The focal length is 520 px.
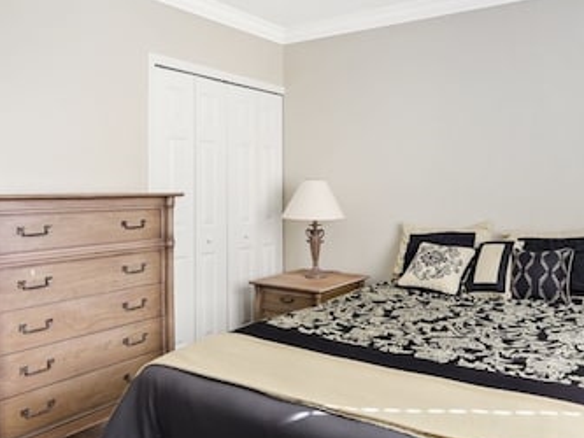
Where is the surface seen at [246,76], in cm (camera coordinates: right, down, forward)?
(-33, -110, 402)

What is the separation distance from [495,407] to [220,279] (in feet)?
8.82

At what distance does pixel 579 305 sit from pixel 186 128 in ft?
8.78

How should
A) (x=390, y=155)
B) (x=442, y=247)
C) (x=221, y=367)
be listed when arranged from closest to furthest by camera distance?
(x=221, y=367)
(x=442, y=247)
(x=390, y=155)

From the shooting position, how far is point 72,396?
102 inches

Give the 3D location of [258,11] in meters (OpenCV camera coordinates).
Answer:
(-0.23, -1.54, 3.85)

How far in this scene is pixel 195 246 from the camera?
372 centimetres

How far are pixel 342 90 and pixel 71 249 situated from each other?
2.33 meters

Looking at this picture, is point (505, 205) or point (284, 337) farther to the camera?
point (505, 205)

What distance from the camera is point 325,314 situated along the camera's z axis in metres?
2.59

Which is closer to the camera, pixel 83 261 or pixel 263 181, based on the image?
pixel 83 261

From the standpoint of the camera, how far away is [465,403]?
1484 mm

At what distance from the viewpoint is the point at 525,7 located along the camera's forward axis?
3.08m

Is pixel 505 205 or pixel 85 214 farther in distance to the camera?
pixel 505 205

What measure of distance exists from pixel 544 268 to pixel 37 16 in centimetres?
302

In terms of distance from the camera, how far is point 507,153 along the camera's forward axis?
3202 millimetres

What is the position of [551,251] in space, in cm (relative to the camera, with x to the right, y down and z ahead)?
(148, 19, 281)

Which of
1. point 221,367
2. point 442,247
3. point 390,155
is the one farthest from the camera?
point 390,155

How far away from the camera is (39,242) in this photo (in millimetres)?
2429

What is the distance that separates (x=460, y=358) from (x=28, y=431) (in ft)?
6.08

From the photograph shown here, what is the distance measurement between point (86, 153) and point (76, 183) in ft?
0.60

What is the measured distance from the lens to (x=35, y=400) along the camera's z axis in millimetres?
2457

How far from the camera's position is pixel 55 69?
297cm
